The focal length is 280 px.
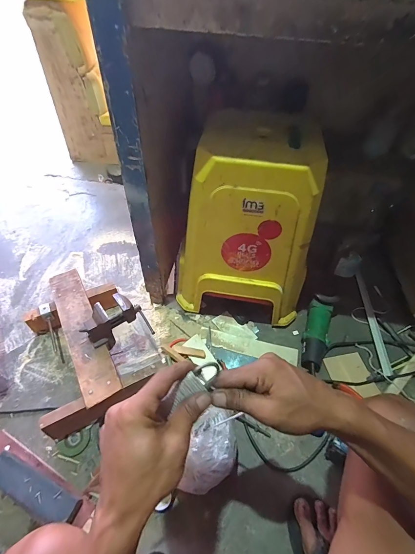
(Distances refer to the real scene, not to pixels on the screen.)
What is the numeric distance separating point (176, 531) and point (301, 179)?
2.389 ft

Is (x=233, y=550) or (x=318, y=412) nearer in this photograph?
(x=318, y=412)

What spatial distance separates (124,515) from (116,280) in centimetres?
78.4

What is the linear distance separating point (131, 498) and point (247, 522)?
1.597 feet

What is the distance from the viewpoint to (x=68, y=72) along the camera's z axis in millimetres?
1304

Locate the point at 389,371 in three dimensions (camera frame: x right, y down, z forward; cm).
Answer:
(49.5, 25.6, 76.3)

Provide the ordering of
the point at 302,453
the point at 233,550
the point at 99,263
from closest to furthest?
the point at 233,550
the point at 302,453
the point at 99,263

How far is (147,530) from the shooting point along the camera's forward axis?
1.821ft

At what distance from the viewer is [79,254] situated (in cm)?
100.6

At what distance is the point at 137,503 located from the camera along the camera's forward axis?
0.744ft

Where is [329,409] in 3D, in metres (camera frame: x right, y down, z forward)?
(0.120, 0.130, 0.276)

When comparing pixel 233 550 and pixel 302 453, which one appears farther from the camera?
pixel 302 453

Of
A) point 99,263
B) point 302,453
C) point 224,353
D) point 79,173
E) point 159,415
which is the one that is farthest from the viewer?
point 79,173

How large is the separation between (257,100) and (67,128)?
1272 mm

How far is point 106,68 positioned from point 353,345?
863 mm

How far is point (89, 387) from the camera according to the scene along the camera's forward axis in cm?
60.4

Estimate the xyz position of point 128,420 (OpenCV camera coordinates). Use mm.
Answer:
(-70, 127, 248)

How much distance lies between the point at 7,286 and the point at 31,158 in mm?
1090

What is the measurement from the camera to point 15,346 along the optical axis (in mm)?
781

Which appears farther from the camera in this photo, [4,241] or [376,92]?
[4,241]

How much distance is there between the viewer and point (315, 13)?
1.216 ft

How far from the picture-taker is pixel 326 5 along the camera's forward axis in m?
0.361

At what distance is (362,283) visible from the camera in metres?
0.944
